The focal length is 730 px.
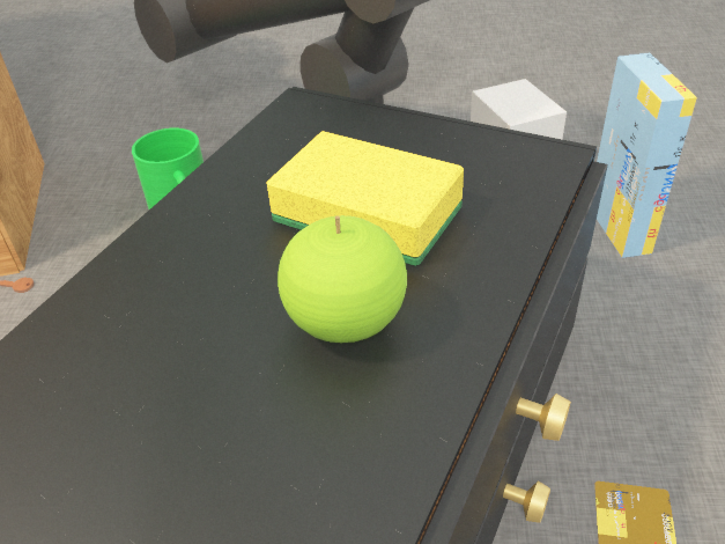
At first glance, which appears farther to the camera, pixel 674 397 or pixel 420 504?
pixel 674 397

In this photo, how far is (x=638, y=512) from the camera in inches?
21.08

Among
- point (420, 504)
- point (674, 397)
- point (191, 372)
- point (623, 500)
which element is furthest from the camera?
point (674, 397)

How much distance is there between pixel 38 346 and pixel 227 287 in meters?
0.114

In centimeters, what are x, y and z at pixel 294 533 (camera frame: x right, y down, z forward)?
(-3.1, 11.8, 32.9)

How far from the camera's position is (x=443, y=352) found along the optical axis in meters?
0.407

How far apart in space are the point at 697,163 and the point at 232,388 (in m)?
0.697

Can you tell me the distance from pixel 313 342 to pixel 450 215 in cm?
13.9

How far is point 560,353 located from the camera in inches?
24.17

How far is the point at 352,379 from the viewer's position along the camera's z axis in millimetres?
396

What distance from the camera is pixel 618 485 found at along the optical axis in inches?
21.75

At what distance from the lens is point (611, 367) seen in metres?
0.641

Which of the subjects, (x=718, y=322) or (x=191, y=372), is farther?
(x=718, y=322)

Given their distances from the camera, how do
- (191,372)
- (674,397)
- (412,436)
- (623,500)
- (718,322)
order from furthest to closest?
1. (718,322)
2. (674,397)
3. (623,500)
4. (191,372)
5. (412,436)

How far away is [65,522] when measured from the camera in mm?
338

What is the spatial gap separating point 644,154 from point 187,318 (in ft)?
1.497

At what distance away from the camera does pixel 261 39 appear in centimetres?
119.1

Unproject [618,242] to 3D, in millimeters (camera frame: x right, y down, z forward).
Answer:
(265, -31, 752)

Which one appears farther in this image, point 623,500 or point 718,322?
point 718,322

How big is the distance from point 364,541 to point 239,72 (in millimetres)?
909

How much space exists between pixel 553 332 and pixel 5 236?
559 mm

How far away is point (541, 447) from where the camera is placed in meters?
0.582

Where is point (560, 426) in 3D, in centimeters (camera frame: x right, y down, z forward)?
(11.4, 8.9, 41.7)
